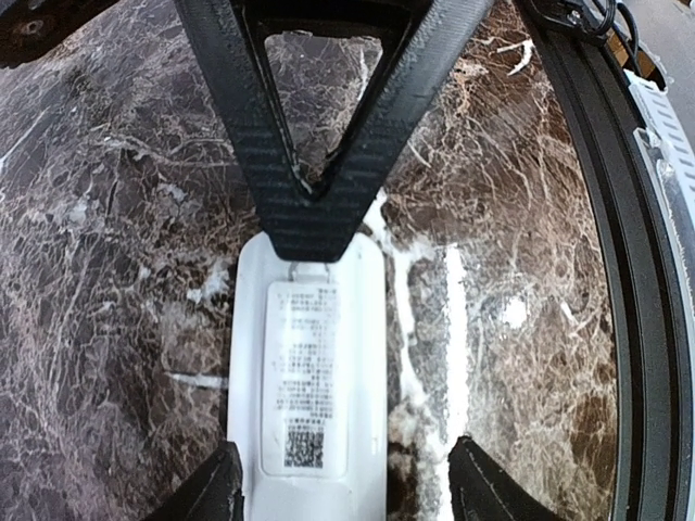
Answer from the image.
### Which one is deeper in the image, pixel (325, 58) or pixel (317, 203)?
Pixel (325, 58).

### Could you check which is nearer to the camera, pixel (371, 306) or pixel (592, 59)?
Pixel (371, 306).

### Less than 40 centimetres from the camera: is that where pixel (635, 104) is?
Yes.

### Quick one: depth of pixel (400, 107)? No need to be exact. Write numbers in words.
Seven centimetres.

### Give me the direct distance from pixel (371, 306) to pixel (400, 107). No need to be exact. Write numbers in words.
Six centimetres.

